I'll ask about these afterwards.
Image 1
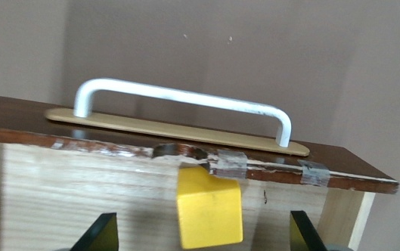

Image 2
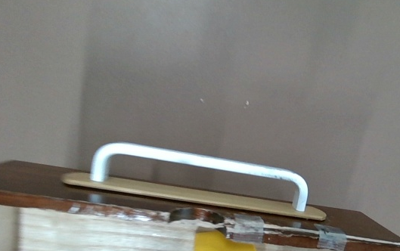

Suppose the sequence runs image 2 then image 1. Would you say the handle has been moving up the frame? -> yes
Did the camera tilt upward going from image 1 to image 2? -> yes
